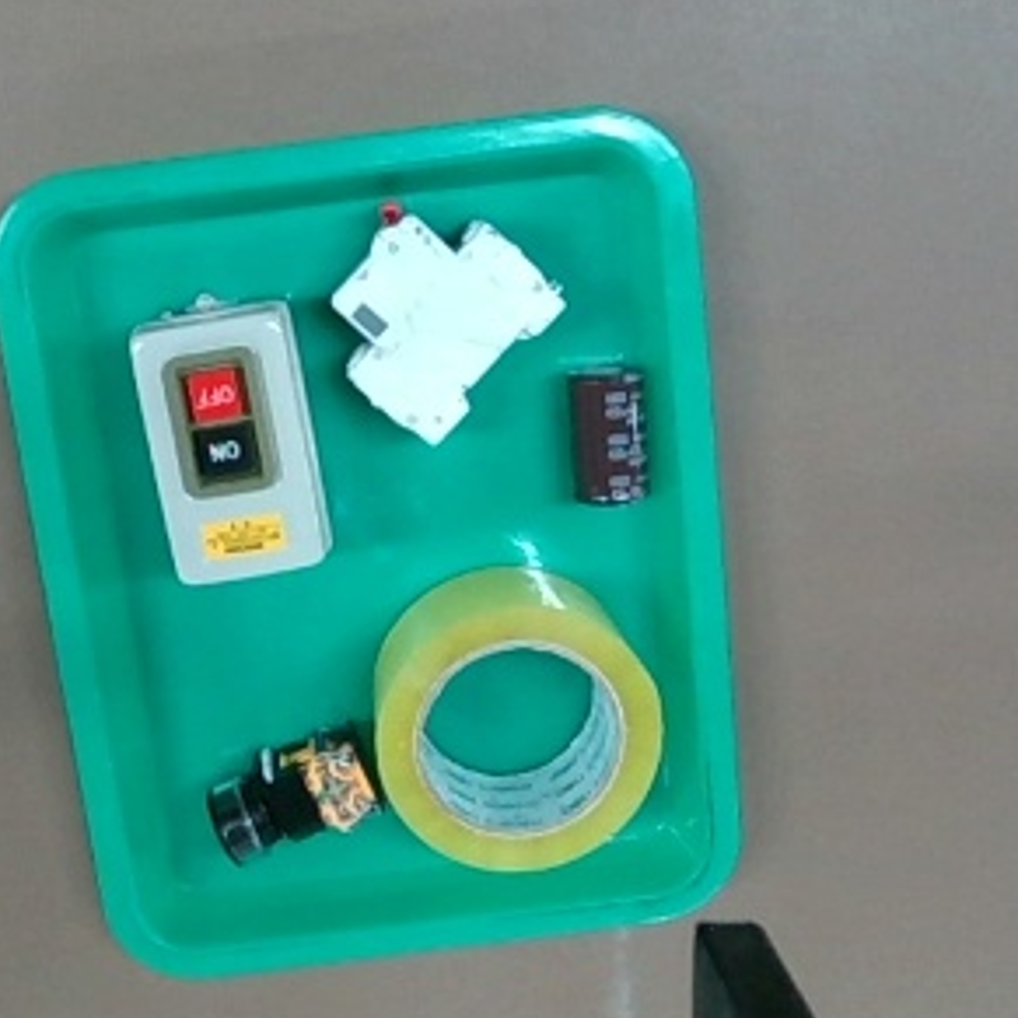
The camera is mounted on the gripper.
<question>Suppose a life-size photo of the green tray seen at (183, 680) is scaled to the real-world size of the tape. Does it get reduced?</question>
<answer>yes</answer>
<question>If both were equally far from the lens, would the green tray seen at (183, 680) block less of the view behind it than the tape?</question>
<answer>no</answer>
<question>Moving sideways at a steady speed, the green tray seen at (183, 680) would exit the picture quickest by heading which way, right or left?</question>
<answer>left</answer>
